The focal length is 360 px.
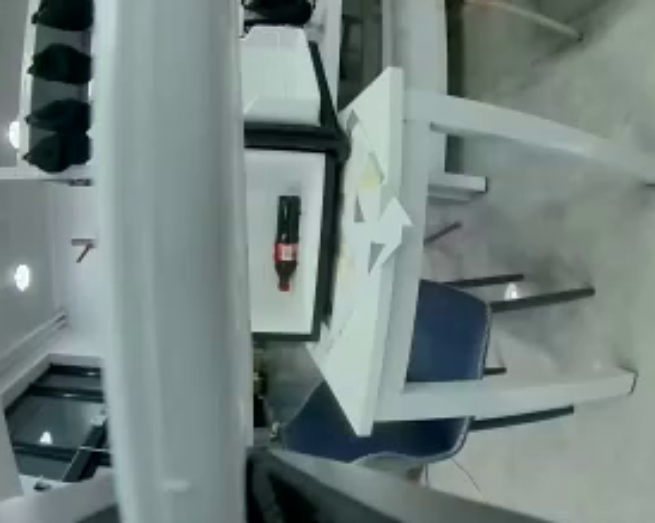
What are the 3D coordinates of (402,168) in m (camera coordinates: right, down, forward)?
(0.115, -0.139, 0.551)

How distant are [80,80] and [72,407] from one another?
4.752m

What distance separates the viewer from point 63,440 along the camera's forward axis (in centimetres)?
337.4

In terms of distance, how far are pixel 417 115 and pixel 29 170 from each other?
1.374m

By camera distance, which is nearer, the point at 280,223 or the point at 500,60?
the point at 280,223

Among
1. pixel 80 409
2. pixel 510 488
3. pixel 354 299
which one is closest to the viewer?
pixel 354 299

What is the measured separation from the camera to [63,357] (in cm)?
451.2

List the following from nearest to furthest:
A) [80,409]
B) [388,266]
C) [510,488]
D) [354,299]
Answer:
[388,266]
[354,299]
[510,488]
[80,409]

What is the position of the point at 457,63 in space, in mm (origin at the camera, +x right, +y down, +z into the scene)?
(635, -911, 1610)

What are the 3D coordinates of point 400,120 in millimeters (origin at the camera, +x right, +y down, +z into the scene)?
(113, -209, 539)

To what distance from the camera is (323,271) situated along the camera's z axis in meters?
0.754

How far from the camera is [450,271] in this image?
1630 millimetres

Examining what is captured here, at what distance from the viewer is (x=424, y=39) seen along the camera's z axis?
5.333ft

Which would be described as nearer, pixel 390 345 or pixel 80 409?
pixel 390 345

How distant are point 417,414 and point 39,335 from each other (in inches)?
231.78

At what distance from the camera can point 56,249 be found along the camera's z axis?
15.282ft

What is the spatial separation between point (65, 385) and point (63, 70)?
16.473 ft

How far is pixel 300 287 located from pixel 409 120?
458mm

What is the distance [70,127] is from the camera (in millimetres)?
1036

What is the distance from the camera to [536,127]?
1.947ft

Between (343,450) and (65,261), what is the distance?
18.586 feet

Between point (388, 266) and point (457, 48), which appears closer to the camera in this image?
point (388, 266)

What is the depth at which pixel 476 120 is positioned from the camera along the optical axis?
569mm
